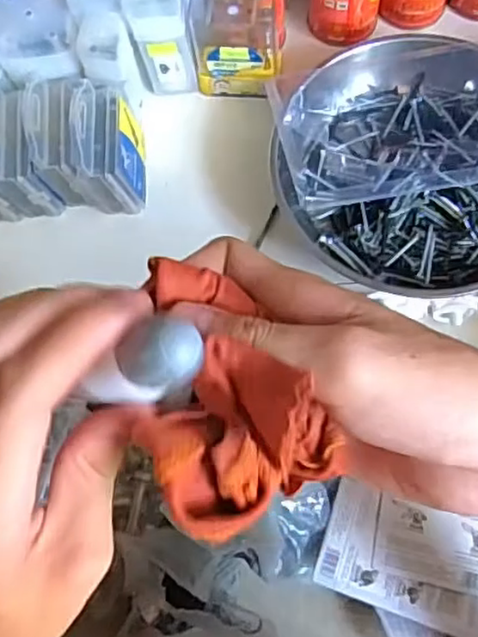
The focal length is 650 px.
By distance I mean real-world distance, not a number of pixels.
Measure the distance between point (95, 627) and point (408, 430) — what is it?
603 mm

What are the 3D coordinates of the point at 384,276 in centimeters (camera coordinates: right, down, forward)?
(9.6, -2.8, 42.5)

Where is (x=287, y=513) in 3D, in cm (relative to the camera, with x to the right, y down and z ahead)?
(4.7, 18.5, 63.0)

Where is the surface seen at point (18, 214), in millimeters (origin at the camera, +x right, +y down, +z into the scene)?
(-159, -75, 470)

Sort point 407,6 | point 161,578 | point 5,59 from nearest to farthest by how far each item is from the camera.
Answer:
1. point 5,59
2. point 407,6
3. point 161,578

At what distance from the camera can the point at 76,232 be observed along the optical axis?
1.603ft

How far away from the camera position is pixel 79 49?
16.54 inches

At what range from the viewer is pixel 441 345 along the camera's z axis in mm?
207

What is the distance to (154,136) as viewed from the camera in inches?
19.17

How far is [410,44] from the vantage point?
0.457 m

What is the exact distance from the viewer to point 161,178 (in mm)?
478

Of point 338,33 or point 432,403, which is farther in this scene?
point 338,33

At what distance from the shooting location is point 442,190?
1.442 ft

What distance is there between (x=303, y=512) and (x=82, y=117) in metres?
0.412

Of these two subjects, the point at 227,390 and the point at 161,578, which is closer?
the point at 227,390

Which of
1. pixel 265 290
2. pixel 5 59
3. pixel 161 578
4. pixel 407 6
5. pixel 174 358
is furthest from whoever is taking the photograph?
pixel 161 578

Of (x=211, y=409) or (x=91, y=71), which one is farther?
(x=91, y=71)

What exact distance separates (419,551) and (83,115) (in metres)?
0.492

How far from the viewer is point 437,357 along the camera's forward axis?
0.201 metres

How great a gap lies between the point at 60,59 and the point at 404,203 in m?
0.255

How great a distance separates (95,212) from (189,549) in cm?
31.6

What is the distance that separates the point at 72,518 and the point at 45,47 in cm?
33.3

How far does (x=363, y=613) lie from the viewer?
0.676m
